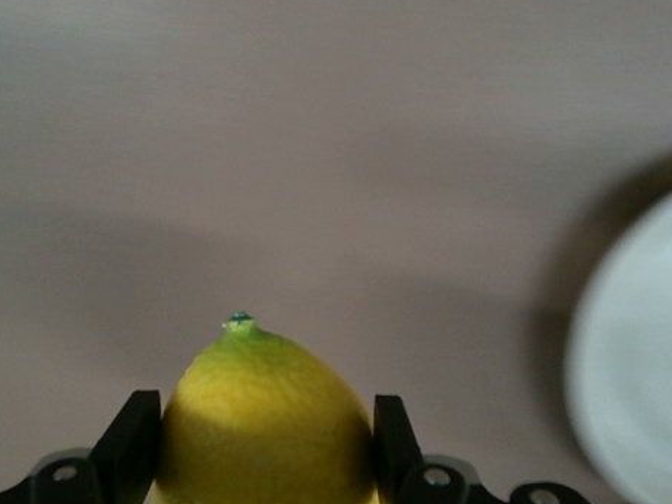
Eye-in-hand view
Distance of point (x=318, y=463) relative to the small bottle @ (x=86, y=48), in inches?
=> no small bottle in view
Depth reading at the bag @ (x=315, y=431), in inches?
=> no bag in view
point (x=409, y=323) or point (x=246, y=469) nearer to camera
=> point (x=246, y=469)
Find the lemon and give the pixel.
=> (x=264, y=450)
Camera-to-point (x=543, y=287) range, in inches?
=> 11.2
